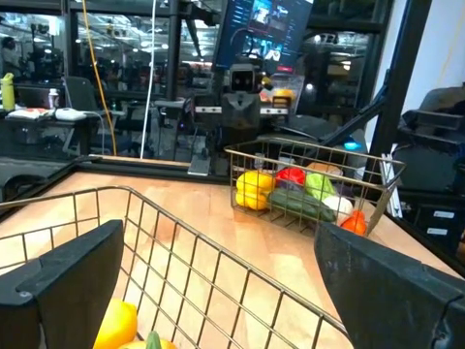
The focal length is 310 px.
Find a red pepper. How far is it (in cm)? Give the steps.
Position in the image: (293, 174)
Edge pixels: (278, 171), (304, 177)
Size in the image = √((304 - 278)² + (177 - 171)²) = 27 px
Physical size ≈ 5.3 cm
Distance = focal length × physical size / size in the image = 310 × 5.3 / 27 = 60.9 cm
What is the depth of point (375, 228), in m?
0.606
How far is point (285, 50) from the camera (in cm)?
129.5
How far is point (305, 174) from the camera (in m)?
0.616
